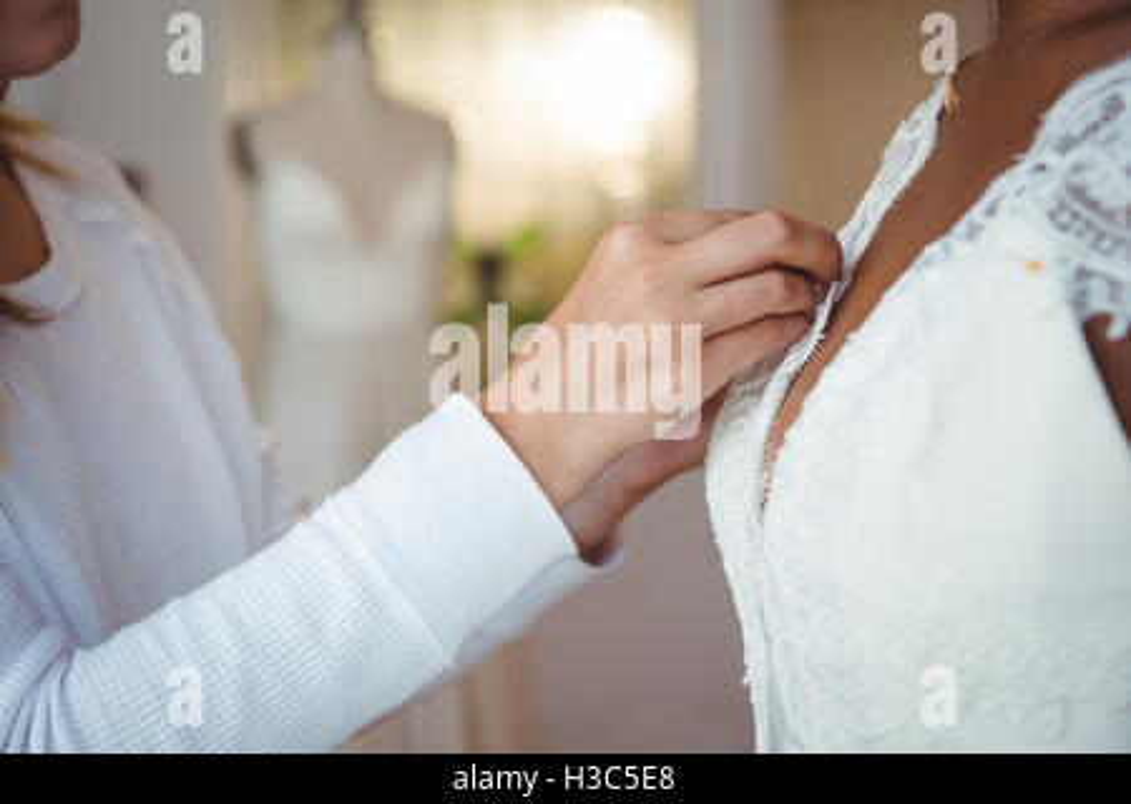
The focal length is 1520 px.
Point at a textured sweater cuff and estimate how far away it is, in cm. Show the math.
Position in the image: (458, 523)
Opposite edges: (395, 440), (531, 614)
Apparent size = √((531 − 395)² + (614 − 440)²) = 221 px
Physical size ≈ 9.0 cm
Distance = focal length × physical size / apparent size = 1520 × 9.0 / 221 = 61.9 cm
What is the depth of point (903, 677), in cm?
60.9
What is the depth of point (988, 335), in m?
0.596
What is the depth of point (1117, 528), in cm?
59.4
